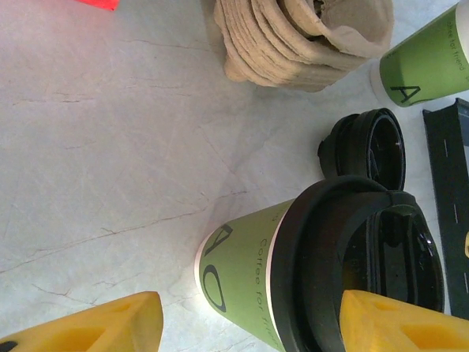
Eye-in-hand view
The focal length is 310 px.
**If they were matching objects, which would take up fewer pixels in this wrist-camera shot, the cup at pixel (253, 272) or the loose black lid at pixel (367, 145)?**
The loose black lid

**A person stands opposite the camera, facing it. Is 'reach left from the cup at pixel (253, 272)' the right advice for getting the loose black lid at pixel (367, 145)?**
Yes

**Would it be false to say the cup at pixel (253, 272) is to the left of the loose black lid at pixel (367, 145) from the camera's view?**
No

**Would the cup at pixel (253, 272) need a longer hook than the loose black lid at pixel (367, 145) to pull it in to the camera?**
No

